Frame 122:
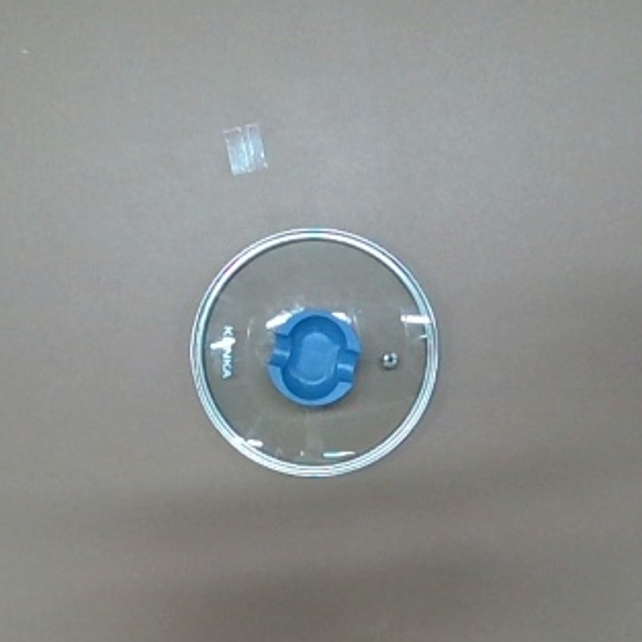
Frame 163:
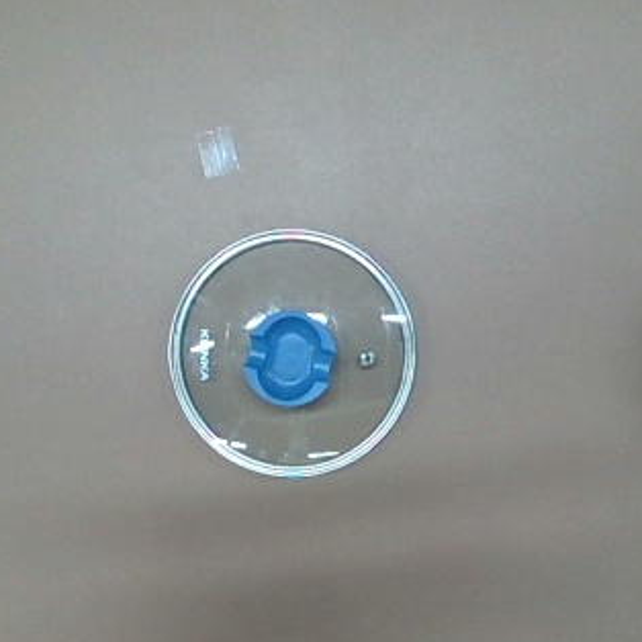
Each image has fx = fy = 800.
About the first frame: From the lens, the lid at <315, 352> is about 51.0cm away.
